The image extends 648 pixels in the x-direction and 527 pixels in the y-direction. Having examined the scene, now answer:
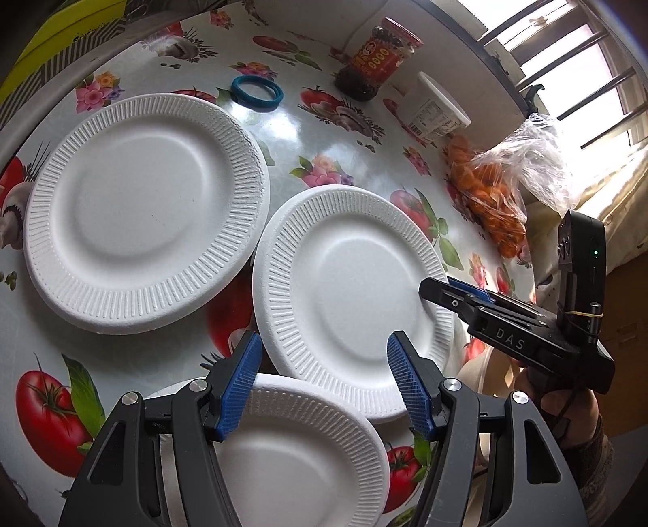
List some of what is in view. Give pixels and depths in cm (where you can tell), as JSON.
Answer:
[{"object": "red label", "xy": [371, 61], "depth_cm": 23.3}, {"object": "blue ring", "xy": [256, 91]}]

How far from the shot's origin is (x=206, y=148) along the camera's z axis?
14.6 cm

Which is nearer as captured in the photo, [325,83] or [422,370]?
[422,370]

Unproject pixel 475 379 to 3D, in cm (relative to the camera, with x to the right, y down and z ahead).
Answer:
(12.2, 8.6, 15.7)

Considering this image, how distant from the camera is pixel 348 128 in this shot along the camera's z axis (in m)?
0.25

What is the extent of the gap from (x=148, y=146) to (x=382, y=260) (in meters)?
0.20

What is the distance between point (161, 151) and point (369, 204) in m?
0.17

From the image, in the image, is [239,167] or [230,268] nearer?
[230,268]

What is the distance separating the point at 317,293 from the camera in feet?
0.53

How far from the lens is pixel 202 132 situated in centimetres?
14.4

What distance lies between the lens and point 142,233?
114mm

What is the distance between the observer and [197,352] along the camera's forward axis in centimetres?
11.6

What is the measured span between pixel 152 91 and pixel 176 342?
221mm

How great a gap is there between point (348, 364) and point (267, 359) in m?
0.05

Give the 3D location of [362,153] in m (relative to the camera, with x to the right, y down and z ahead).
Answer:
(0.043, -0.126, 0.242)

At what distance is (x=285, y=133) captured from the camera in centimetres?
19.8

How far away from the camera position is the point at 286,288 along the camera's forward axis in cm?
14.4

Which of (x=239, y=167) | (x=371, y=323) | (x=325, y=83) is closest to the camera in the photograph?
(x=239, y=167)
